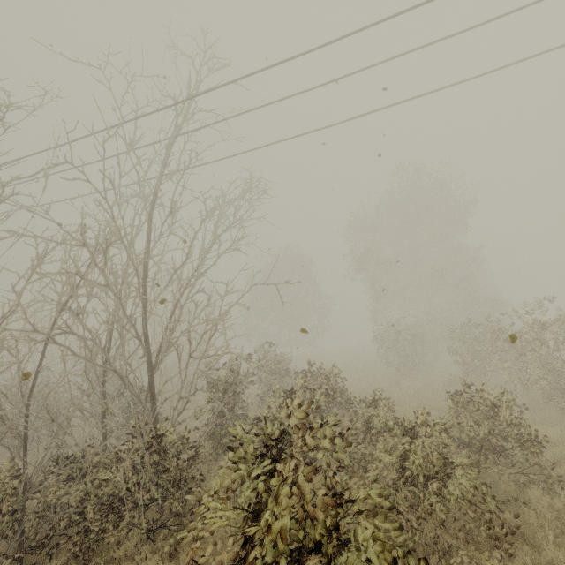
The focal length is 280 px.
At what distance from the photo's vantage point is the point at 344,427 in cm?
754

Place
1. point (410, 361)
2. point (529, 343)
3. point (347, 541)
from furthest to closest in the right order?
point (410, 361)
point (529, 343)
point (347, 541)

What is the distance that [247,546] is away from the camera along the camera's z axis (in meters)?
3.22

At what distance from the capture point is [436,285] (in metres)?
23.0

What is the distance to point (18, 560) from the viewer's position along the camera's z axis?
18.8 ft

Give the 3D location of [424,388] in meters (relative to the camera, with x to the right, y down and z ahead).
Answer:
(7.54, 5.66, 15.02)

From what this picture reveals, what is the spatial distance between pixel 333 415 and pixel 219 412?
17.8 feet

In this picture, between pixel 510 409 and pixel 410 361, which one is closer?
pixel 510 409

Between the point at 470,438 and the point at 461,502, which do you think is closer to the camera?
the point at 461,502

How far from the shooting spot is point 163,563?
5.76 meters

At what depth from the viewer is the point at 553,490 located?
6.22 metres

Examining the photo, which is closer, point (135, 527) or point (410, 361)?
point (135, 527)

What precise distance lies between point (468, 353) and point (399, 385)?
14.5 feet

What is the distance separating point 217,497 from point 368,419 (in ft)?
16.8

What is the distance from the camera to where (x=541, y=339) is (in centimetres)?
1076

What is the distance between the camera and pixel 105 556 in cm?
595

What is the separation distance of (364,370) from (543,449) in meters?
15.9

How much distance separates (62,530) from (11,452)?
6.71 ft

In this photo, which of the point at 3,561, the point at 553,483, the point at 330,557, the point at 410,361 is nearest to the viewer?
the point at 330,557

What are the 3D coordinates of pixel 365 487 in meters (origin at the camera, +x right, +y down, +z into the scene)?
(1.12, 2.79, 3.84)

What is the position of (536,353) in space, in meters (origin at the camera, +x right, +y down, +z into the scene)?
(9.52, 2.66, 10.59)

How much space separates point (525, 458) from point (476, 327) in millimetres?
10567
